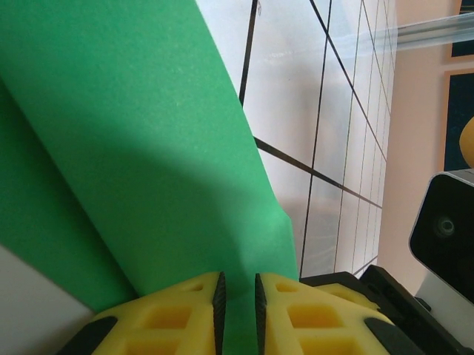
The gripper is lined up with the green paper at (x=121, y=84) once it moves 2.5 cm left and 6.3 cm up.
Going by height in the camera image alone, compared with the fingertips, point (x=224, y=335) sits lower.
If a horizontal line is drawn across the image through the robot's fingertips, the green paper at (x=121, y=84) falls above it.
